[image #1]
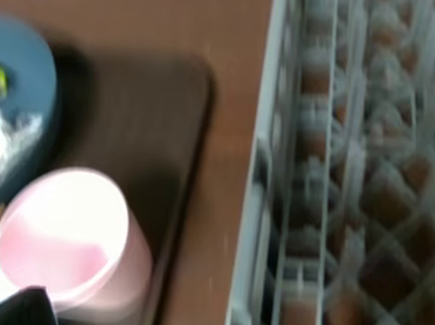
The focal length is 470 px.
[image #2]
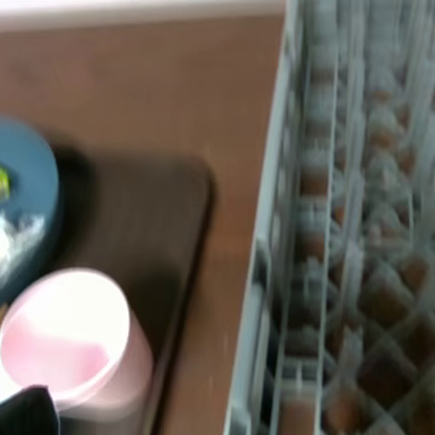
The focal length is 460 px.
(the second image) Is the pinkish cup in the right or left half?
left

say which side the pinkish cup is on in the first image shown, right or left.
left

